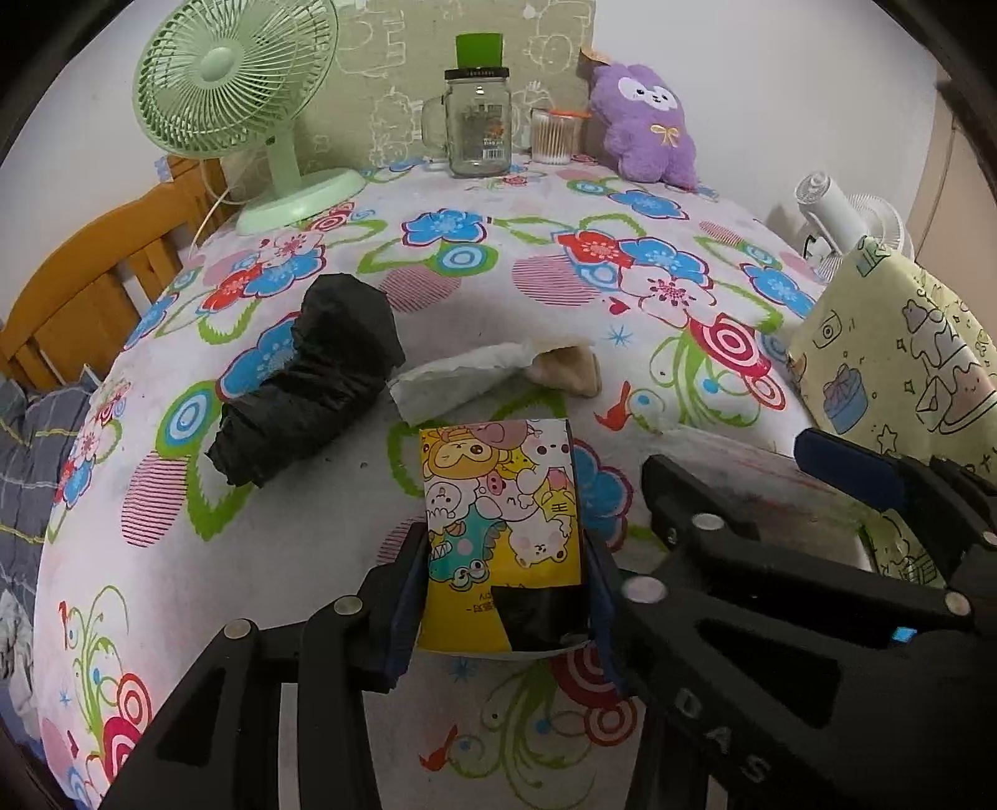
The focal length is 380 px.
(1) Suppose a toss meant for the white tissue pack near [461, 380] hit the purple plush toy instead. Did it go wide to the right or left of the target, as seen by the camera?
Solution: Right
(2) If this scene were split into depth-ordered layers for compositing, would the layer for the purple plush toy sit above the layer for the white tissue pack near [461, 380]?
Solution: No
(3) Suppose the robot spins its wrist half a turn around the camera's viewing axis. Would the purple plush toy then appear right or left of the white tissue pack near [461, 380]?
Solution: Left
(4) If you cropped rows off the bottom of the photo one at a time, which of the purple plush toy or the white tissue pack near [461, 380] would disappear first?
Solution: The white tissue pack
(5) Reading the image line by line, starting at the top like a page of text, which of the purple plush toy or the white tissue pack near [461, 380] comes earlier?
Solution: The purple plush toy
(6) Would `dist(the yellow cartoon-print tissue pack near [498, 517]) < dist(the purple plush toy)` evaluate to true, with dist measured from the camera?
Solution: Yes
